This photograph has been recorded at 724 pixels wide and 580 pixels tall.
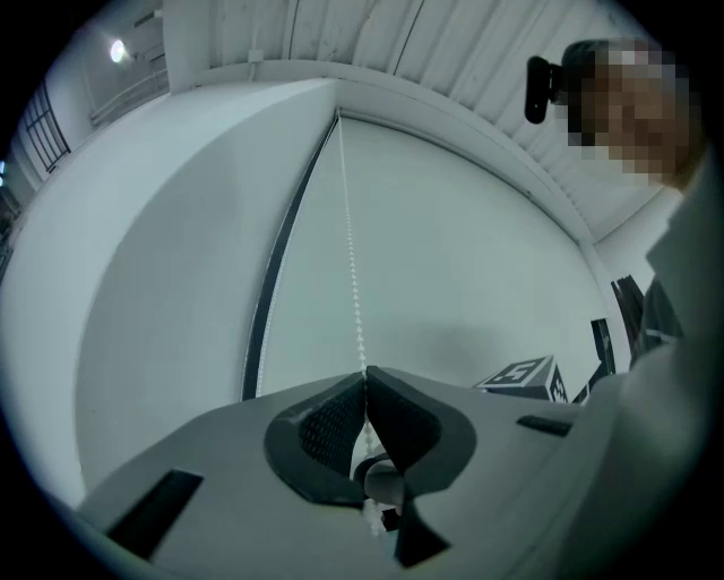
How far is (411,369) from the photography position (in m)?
0.253

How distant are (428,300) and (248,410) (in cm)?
32.0

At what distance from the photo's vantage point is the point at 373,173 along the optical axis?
0.475m

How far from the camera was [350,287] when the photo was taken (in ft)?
0.955

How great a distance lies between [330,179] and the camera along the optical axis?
41.4 cm

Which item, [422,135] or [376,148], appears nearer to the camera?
[376,148]

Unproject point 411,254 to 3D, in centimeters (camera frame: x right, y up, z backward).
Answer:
(10.8, 7.2, -35.9)

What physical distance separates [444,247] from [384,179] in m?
0.280

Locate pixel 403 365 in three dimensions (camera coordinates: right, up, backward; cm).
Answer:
(6.6, -12.4, -25.4)

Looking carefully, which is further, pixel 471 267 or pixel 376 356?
pixel 471 267

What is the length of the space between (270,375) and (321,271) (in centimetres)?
18.3

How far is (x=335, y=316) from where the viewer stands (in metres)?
0.265

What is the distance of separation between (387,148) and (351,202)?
0.460 metres

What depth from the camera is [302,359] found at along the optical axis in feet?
0.741

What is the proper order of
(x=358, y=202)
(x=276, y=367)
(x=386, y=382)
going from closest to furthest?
(x=386, y=382) < (x=276, y=367) < (x=358, y=202)

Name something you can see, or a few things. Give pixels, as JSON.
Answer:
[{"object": "bead chain", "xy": [352, 272]}]

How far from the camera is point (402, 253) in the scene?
0.354m

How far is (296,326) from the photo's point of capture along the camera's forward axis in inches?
9.60
